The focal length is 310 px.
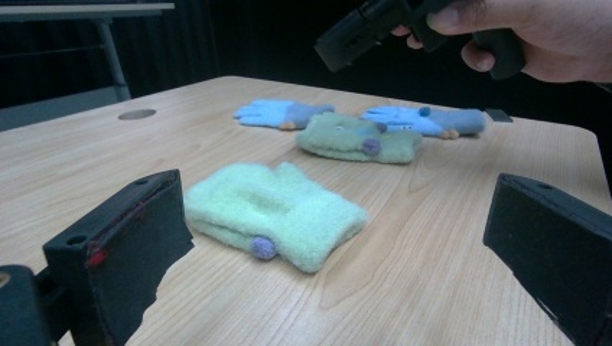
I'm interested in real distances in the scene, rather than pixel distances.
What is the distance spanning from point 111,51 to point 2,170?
1.425 meters

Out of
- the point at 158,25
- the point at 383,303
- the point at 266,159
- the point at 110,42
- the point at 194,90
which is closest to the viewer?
the point at 383,303

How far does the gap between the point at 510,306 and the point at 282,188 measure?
14.8 centimetres

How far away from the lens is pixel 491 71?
0.803ft

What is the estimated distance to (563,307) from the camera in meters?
0.067

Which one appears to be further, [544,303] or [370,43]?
[370,43]

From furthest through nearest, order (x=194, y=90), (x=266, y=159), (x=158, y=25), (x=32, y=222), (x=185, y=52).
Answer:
(x=185, y=52) > (x=158, y=25) > (x=194, y=90) > (x=266, y=159) > (x=32, y=222)

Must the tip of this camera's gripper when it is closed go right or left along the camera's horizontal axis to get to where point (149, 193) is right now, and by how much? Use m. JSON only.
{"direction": "left", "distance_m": 0.049}

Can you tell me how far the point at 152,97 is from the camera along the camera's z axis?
0.520 meters

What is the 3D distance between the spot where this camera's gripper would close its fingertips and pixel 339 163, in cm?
18.1

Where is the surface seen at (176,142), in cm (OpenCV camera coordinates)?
(-14.4, -3.5, 34.8)

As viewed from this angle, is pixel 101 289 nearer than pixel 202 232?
Yes

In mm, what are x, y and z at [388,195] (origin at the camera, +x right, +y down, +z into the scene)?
(64, 17, 244)

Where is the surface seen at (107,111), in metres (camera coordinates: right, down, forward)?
(-0.291, -0.091, 0.457)

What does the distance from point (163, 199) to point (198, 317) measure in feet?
0.316

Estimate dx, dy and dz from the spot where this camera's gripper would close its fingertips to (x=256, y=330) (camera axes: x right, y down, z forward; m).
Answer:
(-0.033, 0.066, 0.032)

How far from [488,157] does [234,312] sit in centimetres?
26.8

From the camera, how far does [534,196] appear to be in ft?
0.243

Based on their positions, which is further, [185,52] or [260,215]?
[185,52]

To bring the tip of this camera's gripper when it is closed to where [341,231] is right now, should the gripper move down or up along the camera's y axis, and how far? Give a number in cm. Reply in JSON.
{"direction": "down", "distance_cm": 2.7}

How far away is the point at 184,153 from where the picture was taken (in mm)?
322

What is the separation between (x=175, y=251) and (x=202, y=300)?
3.41 inches

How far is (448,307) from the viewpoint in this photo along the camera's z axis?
155 millimetres

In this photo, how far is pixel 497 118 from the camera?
39.2cm

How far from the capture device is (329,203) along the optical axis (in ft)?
0.672

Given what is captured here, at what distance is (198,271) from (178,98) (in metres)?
0.404

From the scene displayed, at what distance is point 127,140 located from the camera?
35.7 centimetres
